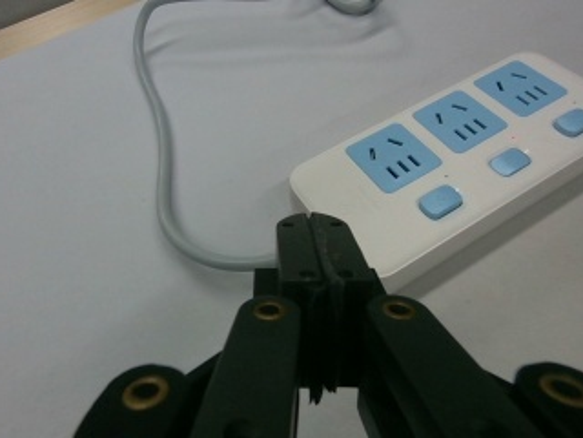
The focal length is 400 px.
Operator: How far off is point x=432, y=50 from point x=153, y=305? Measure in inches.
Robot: roughly 9.9 inches
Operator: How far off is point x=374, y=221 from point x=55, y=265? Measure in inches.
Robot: roughly 6.6 inches
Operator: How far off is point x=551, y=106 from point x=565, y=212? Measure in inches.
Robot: roughly 2.1 inches
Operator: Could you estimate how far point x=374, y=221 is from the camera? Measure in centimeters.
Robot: roughly 17.6 centimeters
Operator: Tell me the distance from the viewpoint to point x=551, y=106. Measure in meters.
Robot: roughly 0.205 meters
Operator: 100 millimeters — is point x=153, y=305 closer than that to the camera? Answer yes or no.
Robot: no
